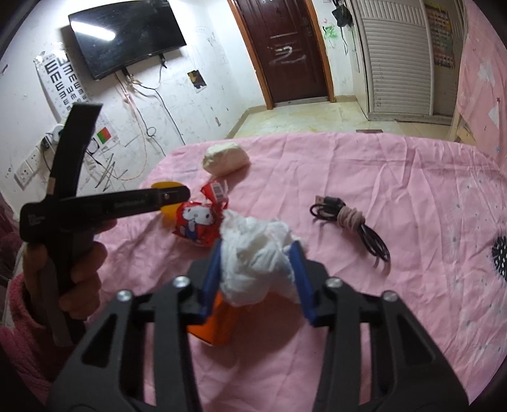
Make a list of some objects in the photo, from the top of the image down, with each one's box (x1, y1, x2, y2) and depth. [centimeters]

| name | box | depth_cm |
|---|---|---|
| red snack bag | [173, 181, 228, 247] | 15.7 |
| black cable | [310, 197, 390, 262] | 14.7 |
| orange box | [187, 292, 241, 346] | 9.6 |

